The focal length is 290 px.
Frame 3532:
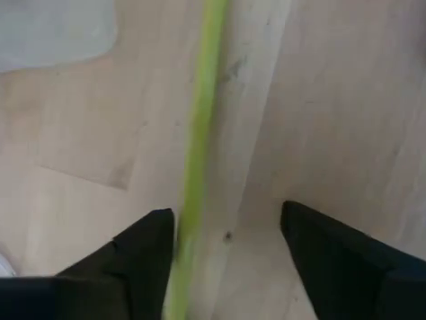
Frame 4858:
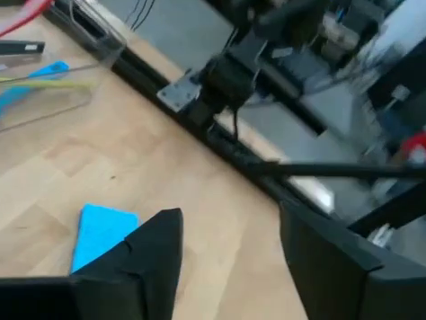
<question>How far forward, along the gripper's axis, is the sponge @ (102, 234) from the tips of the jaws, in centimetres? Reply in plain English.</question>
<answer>16.3 cm or so.</answer>
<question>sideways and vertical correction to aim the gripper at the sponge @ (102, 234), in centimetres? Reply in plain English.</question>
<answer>Correction is 11.4 cm to the left and 12.1 cm down.</answer>
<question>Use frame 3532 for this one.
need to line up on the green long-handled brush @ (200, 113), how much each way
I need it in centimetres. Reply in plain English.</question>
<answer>I'd say 1.0 cm to the left and 3.6 cm up.</answer>
